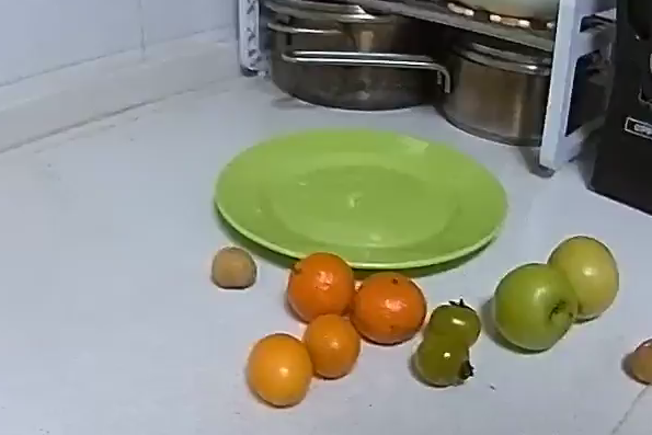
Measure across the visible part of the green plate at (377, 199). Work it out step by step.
Physical size ≈ 21.9 cm
Opposite edges: (216, 194), (506, 205)
Size in the image = √((506 − 216)² + (205 − 194)²) = 290 px
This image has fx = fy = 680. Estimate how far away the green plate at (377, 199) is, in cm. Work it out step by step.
Distance = focal length × physical size / size in the image = 680 × 21.9 / 290 = 51.4 cm
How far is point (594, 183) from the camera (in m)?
0.54
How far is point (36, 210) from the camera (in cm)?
52.7
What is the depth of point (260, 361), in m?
0.34
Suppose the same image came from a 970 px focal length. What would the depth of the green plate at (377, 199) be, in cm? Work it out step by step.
Distance = focal length × physical size / size in the image = 970 × 21.9 / 290 = 73.3 cm
